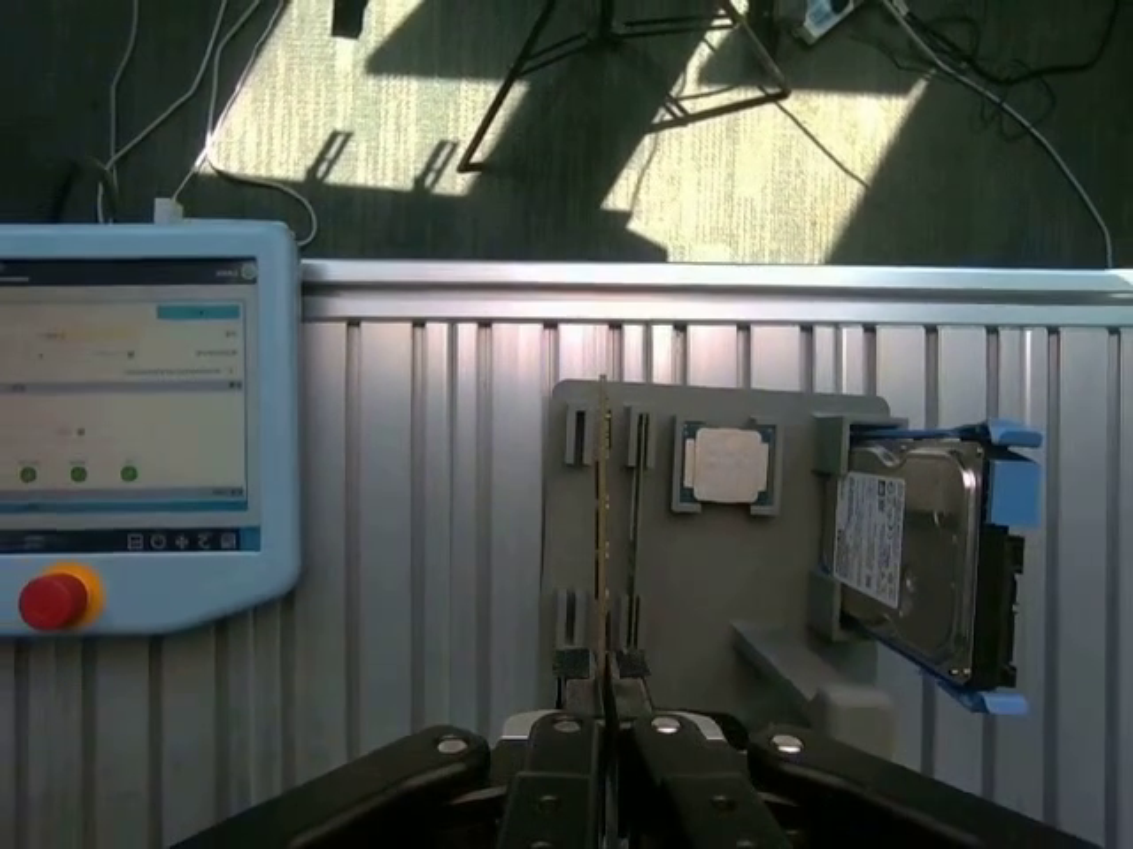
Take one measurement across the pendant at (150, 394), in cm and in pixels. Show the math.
Real size ≈ 22.7 cm
Edges: (150, 223), (150, 634)
Size in pixels = 634 − 223 = 411 px
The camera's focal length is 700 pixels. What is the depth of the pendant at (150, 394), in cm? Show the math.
Depth = focal length × real size ÷ size in pixels = 700 × 22.7 ÷ 411 = 38.7 cm
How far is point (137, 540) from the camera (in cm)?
38.6
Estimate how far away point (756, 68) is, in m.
1.28
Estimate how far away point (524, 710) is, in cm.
42.4
